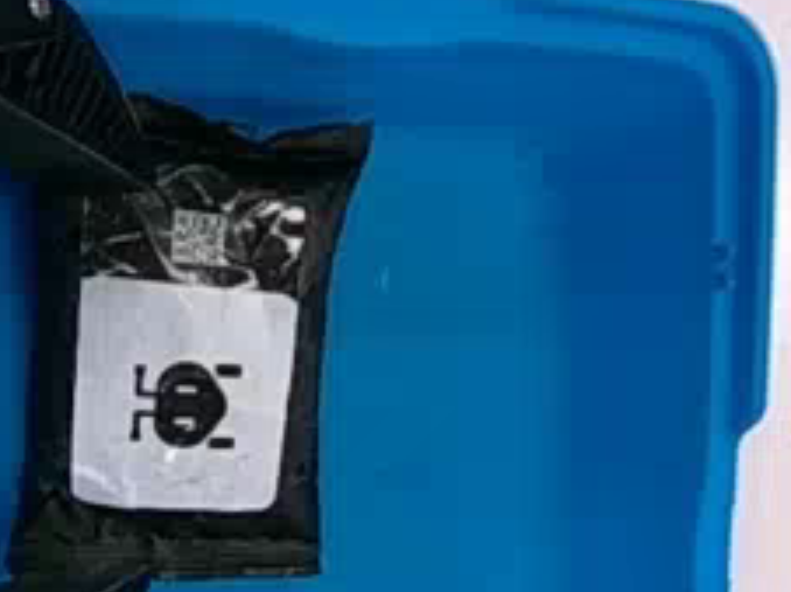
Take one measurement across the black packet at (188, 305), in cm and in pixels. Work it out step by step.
Actual size: about 12.2 cm
Edges: (155, 572), (211, 123)
Size in the image = sqrt((211 - 155)^2 + (572 - 123)^2) = 452 px
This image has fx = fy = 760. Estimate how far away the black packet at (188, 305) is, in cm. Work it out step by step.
Depth = focal length * actual size / size in the image = 760 * 12.2 / 452 = 20.5 cm
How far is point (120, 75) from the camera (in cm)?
18.6
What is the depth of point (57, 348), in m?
0.195
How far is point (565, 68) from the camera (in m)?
0.209
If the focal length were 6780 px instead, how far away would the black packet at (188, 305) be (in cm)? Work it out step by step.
Depth = focal length * actual size / size in the image = 6780 * 12.2 / 452 = 183.0 cm
